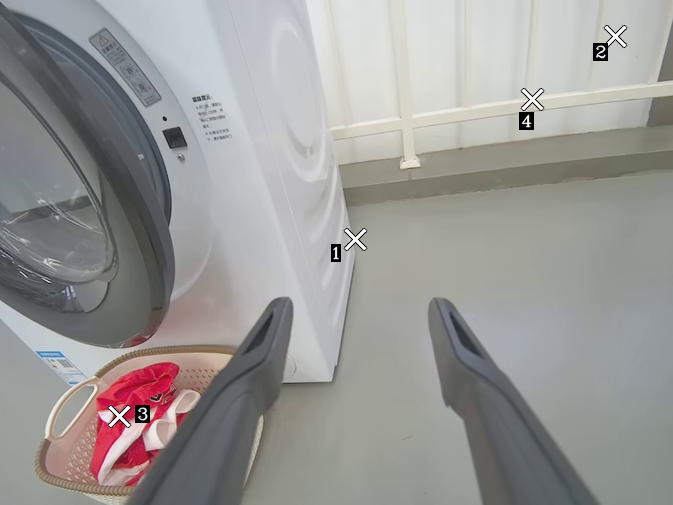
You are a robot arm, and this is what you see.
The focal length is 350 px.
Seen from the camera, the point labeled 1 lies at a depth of 44 inches.
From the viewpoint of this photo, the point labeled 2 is 43 inches away.
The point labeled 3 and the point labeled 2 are 65 inches apart.
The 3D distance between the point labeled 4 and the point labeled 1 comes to 32 inches.
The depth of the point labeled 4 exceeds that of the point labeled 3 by 28 inches.
